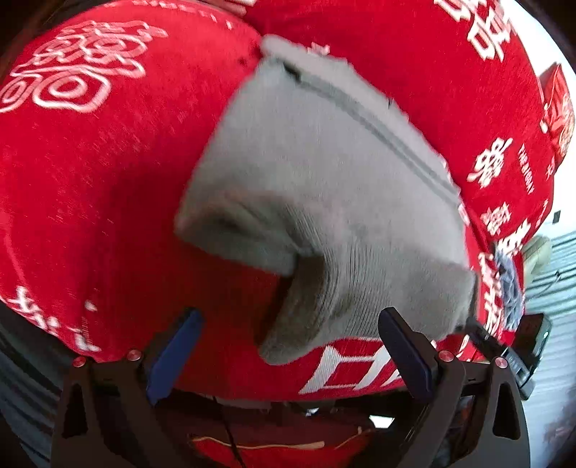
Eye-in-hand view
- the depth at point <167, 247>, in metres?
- 0.116 metres.
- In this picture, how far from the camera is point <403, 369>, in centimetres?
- 7.8 centimetres.
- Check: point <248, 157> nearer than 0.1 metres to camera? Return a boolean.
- False
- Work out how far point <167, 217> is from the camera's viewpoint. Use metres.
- 0.119 metres.
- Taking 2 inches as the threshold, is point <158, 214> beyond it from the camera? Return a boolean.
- True
